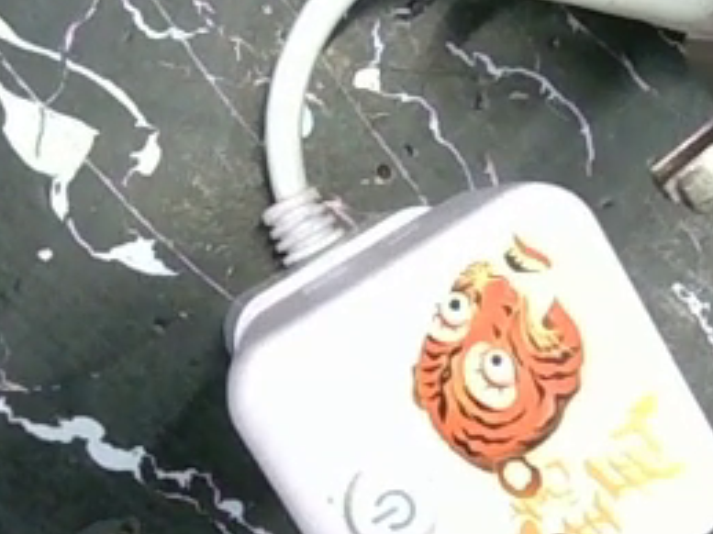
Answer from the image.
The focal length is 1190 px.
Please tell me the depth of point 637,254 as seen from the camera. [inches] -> About 10.1 in
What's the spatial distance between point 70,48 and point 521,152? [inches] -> About 3.7 in
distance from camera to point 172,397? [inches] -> About 9.6 in
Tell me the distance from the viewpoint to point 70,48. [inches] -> About 9.5 in
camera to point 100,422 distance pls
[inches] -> About 9.5 in
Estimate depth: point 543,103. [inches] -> About 10.0 in
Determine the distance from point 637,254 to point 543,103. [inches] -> About 1.5 in
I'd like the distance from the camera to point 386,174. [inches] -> About 9.9 in
